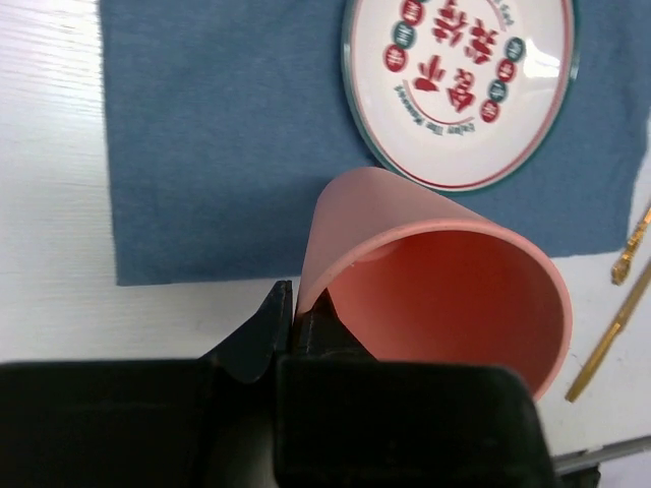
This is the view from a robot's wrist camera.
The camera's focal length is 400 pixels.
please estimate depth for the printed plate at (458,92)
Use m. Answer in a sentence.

Relative to the camera, the printed plate at (458,92) sits at a depth of 0.306 m.

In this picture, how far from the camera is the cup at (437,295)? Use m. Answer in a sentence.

The distance from the camera to the cup at (437,295) comes out to 0.192 m.

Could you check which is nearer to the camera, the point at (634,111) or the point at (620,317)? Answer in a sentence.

In this photo, of the point at (634,111) and the point at (620,317), the one closer to the camera is the point at (634,111).

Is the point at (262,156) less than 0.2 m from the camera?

no

